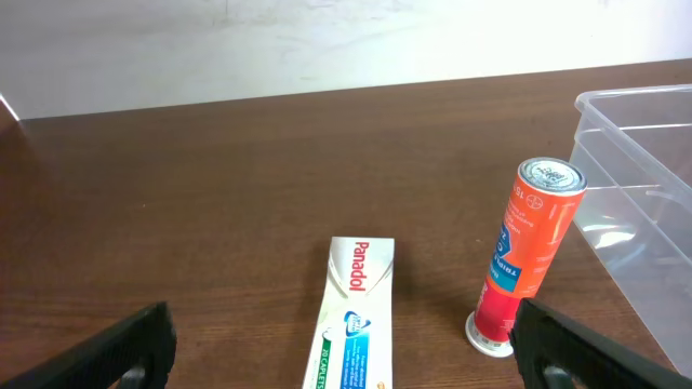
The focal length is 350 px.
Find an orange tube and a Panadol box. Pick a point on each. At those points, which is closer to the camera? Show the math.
Orange tube: pixel (528, 254), depth ≈ 16.9 cm
Panadol box: pixel (355, 313), depth ≈ 22.8 cm
Compare the depths: 16.9 < 22.8
Closer: orange tube
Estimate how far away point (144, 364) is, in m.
0.082
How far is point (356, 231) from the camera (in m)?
0.327
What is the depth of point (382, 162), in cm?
41.2
